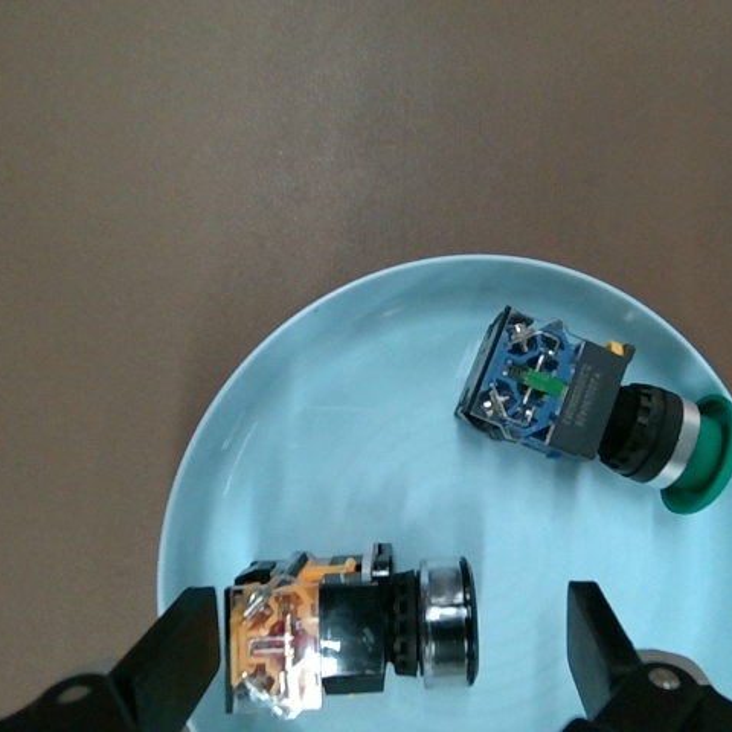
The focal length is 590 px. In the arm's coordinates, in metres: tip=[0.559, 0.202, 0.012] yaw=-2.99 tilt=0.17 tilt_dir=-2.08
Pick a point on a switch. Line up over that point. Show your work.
Switch: pixel (342, 627)
Spot straight below the gripper: (396, 596)
Offset right in the picture ≈ -0.015 m
Offset up in the picture ≈ -0.003 m
Picture right, in the arm's axes = (cos(yaw), sin(yaw)) = (cos(-2.99), sin(-2.99)) = (-0.989, -0.151)
Picture up, in the arm's axes = (-sin(yaw), cos(yaw)) = (0.151, -0.989)
Move = offset right · picture right + offset up · picture up = -0.015 · (-0.989, -0.151) + (-0.003) · (0.151, -0.989) = (0.014, 0.005) m
Target = tip + move = (0.559, 0.202) + (0.014, 0.005) = (0.573, 0.207) m
Length of the move = √(0.014² + 0.005²) = 0.015 m
Lined up before moving (within 0.02 m)? 0.015 < 0.02, so yes
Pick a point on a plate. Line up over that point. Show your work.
Plate: pixel (369, 410)
Spot straight below the gripper: (396, 596)
Offset right in the picture ≈ -0.006 m
Offset up in the picture ≈ 0.052 m
Picture right, in the arm's axes = (cos(yaw), sin(yaw)) = (cos(-2.99), sin(-2.99)) = (-0.989, -0.151)
Picture up, in the arm's axes = (-sin(yaw), cos(yaw)) = (0.151, -0.989)
Move = offset right · picture right + offset up · picture up = -0.006 · (-0.989, -0.151) + 0.052 · (0.151, -0.989) = (0.014, -0.051) m
Target = tip + move = (0.559, 0.202) + (0.014, -0.051) = (0.573, 0.151) m
Length of the move = √(0.014² + (-0.051)²) = 0.053 m
Lined up before moving (within 0.02 m)? 0.053 ≥ 0.02, so no
